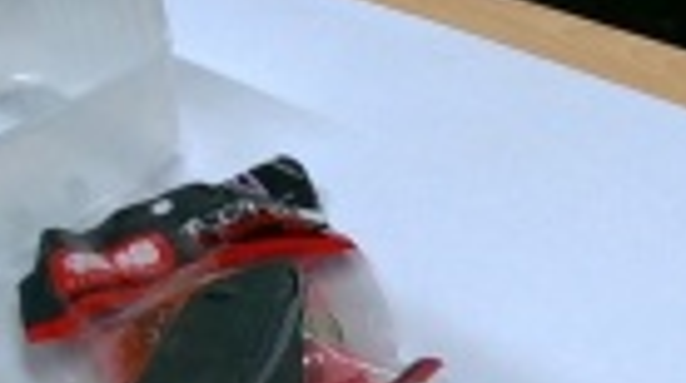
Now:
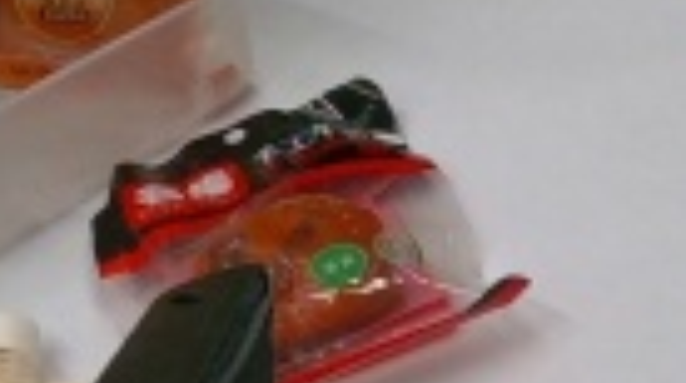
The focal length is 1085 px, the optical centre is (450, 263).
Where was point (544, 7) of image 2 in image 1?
[459, 94]
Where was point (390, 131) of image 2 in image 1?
[312, 210]
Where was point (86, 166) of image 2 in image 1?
[15, 230]
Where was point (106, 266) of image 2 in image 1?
[34, 331]
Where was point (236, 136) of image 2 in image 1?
[163, 207]
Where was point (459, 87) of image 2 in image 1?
[378, 168]
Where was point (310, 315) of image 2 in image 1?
out of view
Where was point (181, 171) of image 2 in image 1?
[108, 239]
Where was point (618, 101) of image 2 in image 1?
[527, 191]
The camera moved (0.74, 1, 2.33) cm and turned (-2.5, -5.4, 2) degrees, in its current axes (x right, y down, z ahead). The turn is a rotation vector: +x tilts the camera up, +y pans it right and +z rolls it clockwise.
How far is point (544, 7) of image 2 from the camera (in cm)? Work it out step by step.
Same point in image 1: (459, 94)
Lens distortion: small
Without the rotation = (459, 94) rotated by (2.5, 5.4, -2) degrees = (555, 42)
Disparity in y = 42 - 7 = 35 px
Pixels from centre = 42 - 263 = -221 px
Depth = (focal length × move down - pixels from centre × move ahead) / disparity = (1085 × 1 - (-221) × 2.33) / 35 = (1085 - (-514.93)) / 35 = 1599.93 / 35 = 45.7 cm
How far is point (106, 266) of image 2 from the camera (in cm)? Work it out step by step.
Same point in image 1: (34, 331)
Lens distortion: small
Without the rotation = (34, 331) rotated by (2.5, 5.4, -2) degrees = (150, 294)
Disparity in x = 150 - 106 = 44 px
Pixels from centre = 150 - 450 = -300 px
Depth = (focal length × move right - pixels from centre × move ahead) / disparity = (1085 × 0.74 - (-300) × 2.33) / 44 = (802.9 - (-699)) / 44 = 1501.9 / 44 = 34.1 cm
